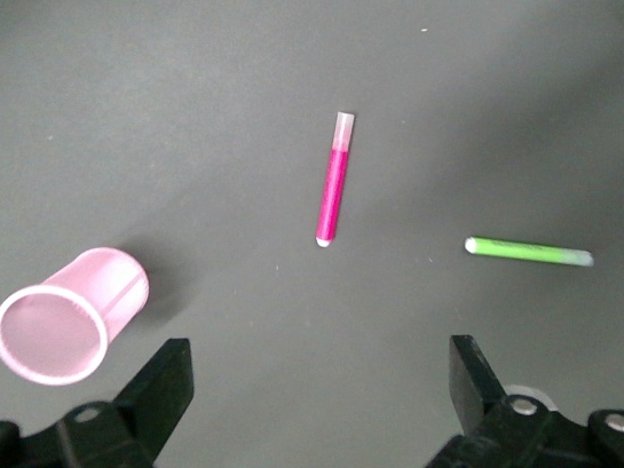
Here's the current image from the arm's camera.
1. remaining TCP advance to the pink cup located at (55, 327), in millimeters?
About 249mm.
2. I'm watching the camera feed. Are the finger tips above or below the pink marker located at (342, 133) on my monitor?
Below.
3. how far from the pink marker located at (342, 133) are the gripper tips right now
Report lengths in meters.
About 0.290m.
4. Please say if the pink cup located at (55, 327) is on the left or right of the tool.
Left.
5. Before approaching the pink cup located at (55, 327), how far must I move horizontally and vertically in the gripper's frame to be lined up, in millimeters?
272mm to the left; 84mm down.
